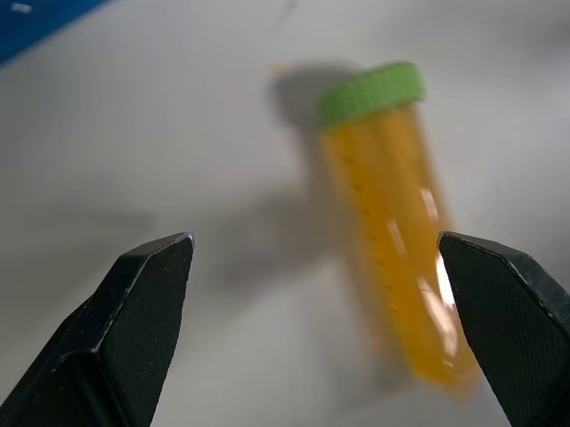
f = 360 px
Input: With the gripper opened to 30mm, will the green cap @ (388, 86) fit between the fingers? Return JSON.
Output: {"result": true}
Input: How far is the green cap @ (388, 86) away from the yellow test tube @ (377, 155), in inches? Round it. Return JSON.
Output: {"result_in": 1}
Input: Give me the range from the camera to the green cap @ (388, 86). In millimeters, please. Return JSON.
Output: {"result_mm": 115}
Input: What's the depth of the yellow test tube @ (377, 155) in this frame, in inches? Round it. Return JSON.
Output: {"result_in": 5}
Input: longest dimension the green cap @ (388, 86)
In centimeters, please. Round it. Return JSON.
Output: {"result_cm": 4}
